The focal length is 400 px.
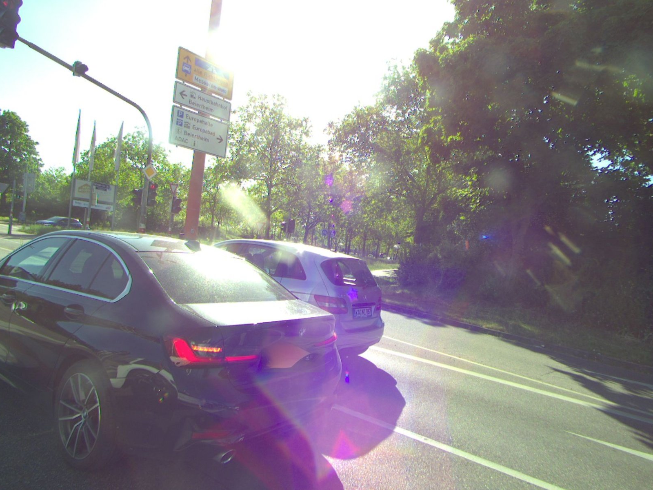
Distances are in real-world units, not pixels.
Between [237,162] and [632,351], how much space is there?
30600 millimetres

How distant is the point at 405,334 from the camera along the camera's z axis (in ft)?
29.8

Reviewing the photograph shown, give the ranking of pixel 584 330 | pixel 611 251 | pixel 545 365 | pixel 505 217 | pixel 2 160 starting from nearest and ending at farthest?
pixel 545 365, pixel 584 330, pixel 505 217, pixel 611 251, pixel 2 160

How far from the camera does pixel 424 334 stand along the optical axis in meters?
9.41

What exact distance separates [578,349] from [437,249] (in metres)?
10.6

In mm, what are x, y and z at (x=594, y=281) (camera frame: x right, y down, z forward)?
(8111, 1047, 12002)

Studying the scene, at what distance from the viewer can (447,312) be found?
12.6 m

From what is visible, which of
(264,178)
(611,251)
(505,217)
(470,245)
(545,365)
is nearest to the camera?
(545,365)

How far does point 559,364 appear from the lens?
7.87 metres

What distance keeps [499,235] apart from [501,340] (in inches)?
308

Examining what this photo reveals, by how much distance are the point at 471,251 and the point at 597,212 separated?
4.58m

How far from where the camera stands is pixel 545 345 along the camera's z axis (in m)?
9.73

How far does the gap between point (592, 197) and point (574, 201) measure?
28.1 inches

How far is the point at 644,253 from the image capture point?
1253cm

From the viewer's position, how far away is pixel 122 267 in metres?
2.81

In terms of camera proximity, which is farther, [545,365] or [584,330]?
[584,330]

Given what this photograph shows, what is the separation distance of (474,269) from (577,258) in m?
3.48

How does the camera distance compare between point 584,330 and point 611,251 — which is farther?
point 611,251

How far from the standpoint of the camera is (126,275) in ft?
8.95

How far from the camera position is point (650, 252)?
14.4 meters

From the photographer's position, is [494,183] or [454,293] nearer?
[494,183]

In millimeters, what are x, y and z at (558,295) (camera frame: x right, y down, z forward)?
(7174, 1511, 12298)

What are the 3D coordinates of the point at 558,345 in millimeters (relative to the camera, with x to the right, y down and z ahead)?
(5679, 2352, 9677)
